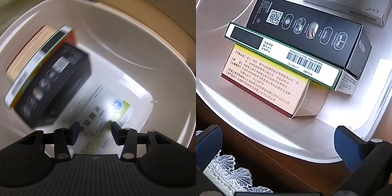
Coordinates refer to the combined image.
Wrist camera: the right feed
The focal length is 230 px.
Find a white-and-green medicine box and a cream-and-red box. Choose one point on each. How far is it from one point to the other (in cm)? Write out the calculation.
White-and-green medicine box: at (376, 5), depth ≈ 22.7 cm
Cream-and-red box: at (266, 88), depth ≈ 23.1 cm
Offset in the image plane ≈ 14.9 cm
Depth offset = 23.1 - 22.7 = 0.4 cm
Distance = sqrt(offset in the image plane^2 + depth offset^2) = sqrt(14.9^2 + 0.4^2) = 14.9 cm
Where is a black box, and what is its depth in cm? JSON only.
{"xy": [309, 30], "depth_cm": 21.3}
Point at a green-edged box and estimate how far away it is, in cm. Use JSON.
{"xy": [287, 57], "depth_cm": 21.2}
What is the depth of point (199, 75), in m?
0.248
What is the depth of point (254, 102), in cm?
23.5
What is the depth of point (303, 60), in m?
0.204
